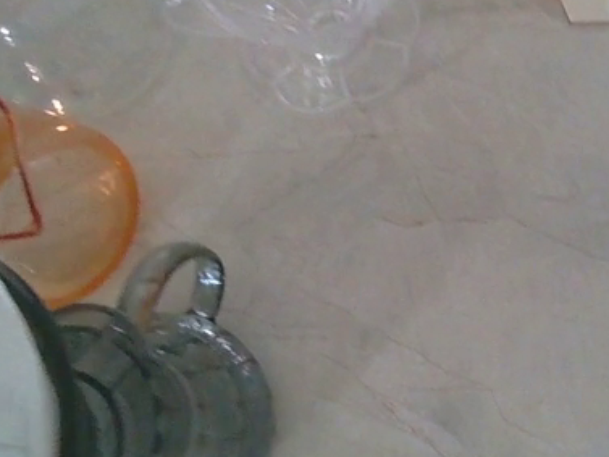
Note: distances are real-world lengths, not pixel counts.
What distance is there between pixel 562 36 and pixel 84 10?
0.28 metres

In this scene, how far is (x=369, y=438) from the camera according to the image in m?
0.29

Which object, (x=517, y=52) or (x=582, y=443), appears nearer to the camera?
(x=582, y=443)

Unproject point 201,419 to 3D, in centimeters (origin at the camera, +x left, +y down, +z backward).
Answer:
(3.9, 7.3, -24.4)

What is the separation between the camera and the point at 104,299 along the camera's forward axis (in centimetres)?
34.5

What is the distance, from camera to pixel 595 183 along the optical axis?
304mm

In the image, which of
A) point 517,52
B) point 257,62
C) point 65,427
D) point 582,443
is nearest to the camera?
point 65,427

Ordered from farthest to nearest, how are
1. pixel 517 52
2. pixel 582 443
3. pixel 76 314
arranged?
pixel 517 52, pixel 582 443, pixel 76 314

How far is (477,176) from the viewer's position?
31.9 cm

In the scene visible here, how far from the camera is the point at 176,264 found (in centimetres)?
25.6

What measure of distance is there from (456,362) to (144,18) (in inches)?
10.53

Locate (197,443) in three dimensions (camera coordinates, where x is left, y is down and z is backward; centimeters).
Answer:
(3.9, 7.9, -23.5)

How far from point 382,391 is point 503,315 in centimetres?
6.9

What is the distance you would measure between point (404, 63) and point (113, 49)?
0.17 meters

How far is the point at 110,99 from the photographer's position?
1.249ft

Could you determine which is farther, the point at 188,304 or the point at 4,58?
the point at 4,58

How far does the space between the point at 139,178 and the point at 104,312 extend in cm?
14.2

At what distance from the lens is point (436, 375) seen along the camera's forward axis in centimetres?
29.5

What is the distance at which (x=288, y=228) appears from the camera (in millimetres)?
334

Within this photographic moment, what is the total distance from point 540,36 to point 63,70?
10.74 inches

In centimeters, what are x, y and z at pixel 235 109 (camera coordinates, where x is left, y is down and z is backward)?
(3.7, -6.6, -36.1)

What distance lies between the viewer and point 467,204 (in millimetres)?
316
